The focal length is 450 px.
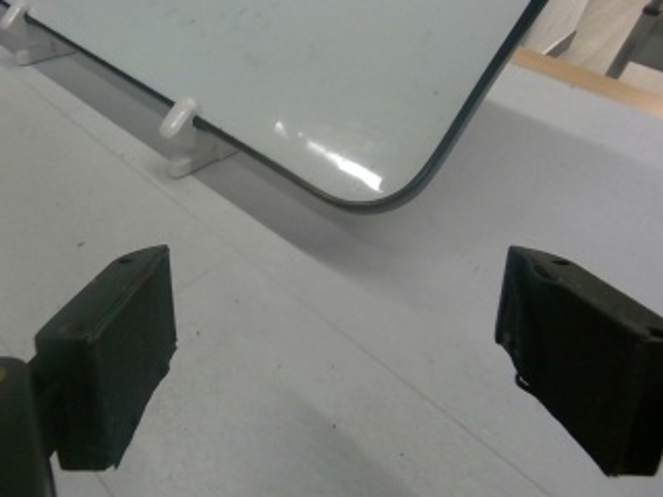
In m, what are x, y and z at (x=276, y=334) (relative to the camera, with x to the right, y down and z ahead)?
(-0.021, 0.033, 0.173)

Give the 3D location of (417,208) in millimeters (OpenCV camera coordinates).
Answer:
(44, -21, 235)

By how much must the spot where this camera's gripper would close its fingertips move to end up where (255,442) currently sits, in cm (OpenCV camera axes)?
(-2.4, 5.6, 3.1)

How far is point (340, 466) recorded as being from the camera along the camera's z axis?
0.143 m

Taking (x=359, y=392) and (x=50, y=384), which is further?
(x=359, y=392)

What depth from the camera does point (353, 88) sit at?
0.190 m

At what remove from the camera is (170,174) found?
0.227 m

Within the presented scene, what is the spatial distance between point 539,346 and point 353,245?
128 mm

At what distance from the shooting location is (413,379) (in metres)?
0.167

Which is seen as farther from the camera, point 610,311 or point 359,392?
point 359,392

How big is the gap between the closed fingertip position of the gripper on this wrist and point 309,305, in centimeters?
7.4

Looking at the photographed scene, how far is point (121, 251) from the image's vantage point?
0.625 ft

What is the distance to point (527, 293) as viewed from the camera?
0.090 meters

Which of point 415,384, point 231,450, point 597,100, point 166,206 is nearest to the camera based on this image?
point 231,450

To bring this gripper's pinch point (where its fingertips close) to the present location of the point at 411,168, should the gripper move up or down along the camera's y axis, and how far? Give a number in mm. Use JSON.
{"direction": "up", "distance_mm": 37}

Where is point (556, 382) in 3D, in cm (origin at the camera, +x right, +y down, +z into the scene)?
(4.0, 2.4, 8.4)

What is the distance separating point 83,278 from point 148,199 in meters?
0.053

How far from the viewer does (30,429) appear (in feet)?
0.161

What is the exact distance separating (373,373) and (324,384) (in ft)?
0.063

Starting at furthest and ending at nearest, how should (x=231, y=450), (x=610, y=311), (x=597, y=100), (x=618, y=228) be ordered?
(x=597, y=100) > (x=618, y=228) > (x=231, y=450) > (x=610, y=311)

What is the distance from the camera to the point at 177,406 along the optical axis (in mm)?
148

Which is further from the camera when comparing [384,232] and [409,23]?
[384,232]

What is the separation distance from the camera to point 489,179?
0.855 ft

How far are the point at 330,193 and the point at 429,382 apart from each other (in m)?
0.082

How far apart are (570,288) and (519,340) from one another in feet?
0.059

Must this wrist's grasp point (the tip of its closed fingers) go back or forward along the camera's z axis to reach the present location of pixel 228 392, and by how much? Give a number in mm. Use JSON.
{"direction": "forward", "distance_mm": 42}

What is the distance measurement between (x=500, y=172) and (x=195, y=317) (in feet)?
0.623
